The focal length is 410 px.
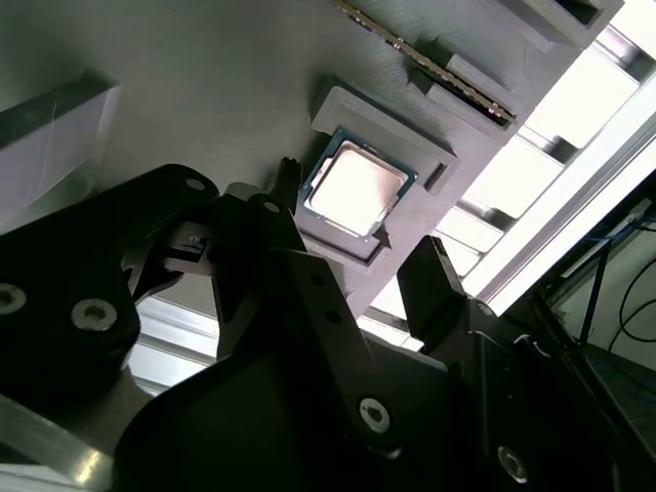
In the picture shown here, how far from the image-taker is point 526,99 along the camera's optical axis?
0.512ft

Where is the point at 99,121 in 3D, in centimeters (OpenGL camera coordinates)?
(-8.7, 4.7, -15.4)

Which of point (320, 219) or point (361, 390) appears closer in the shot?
point (361, 390)

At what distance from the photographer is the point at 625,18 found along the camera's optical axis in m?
0.149

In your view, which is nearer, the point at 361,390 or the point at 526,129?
the point at 361,390

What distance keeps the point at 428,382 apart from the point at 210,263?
0.061m

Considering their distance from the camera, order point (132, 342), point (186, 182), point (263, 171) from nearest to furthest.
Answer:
point (132, 342), point (186, 182), point (263, 171)

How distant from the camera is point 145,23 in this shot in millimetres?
139

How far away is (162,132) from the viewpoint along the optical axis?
0.161m

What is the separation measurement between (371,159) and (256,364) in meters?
0.103

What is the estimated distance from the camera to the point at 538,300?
1.172m

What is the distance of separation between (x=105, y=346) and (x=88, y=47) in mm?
130

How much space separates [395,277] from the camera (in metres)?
0.213

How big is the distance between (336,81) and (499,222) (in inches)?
4.20

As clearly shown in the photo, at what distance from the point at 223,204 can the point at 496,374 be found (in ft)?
0.262

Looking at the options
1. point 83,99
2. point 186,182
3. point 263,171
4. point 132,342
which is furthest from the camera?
point 263,171

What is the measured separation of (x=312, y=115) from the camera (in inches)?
6.16

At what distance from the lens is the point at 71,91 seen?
0.438 feet

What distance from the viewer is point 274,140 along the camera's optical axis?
0.537 ft

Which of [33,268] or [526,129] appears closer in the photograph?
[33,268]

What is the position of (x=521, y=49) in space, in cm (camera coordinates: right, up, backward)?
(7.0, 7.0, -14.6)

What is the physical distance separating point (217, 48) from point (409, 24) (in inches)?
2.70

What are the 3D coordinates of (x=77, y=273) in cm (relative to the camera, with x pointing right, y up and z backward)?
(-4.2, -0.5, -6.8)
